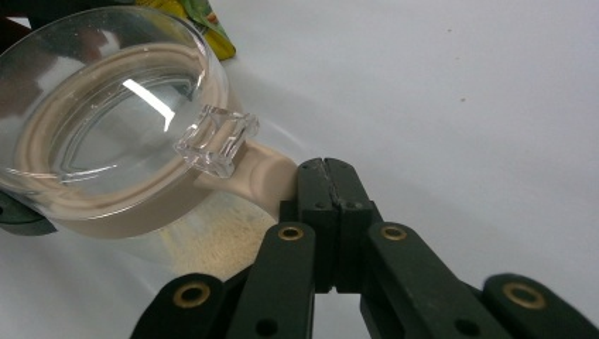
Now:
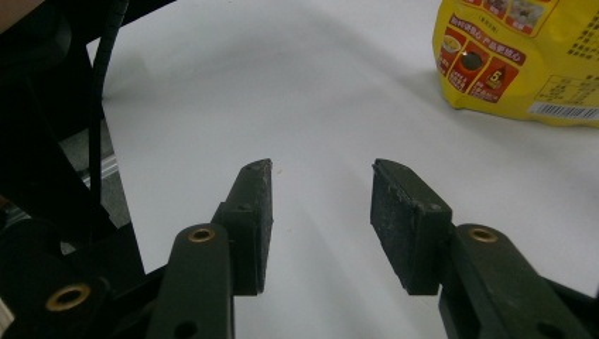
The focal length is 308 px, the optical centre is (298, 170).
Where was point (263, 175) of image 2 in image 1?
on the gripper
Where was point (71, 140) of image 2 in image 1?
out of view
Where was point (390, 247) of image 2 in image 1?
on the gripper
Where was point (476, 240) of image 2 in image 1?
on the gripper
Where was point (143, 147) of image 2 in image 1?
out of view
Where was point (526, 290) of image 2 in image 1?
on the gripper
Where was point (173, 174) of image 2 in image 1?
out of view
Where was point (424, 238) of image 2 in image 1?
on the gripper
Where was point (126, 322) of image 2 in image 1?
on the gripper
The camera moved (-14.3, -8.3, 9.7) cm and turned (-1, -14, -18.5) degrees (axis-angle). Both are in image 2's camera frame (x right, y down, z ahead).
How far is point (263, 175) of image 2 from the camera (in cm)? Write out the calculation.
Same point in image 1: it moves with the camera, so can't triangulate
Depth by eye ~ 9.6 cm
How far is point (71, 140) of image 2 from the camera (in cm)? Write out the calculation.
Same point in image 1: out of view, so can't triangulate
Depth by eye ~ 110.4 cm
